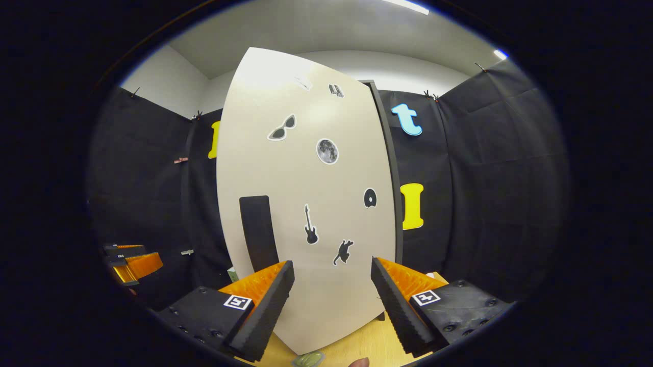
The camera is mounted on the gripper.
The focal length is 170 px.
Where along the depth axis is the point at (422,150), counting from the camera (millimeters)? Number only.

186

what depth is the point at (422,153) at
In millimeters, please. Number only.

186

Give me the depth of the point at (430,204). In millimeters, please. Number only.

187

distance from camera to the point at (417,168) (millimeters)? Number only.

186

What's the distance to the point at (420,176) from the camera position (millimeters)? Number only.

186

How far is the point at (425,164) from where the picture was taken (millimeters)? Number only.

186

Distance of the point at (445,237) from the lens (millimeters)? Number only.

187

